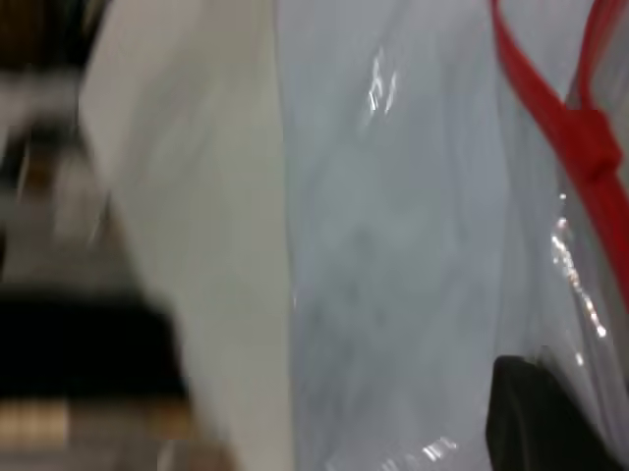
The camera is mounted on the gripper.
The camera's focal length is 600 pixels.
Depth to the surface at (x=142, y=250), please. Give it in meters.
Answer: 0.479 m
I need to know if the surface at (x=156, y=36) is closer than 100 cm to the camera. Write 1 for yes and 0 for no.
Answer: 1
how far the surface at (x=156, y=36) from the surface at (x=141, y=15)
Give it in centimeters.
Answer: 6.0 cm
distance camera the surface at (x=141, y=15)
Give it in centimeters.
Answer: 55.8 cm
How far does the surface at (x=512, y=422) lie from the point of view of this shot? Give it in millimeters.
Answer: 99 mm
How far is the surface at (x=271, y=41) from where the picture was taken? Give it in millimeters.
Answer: 354 mm
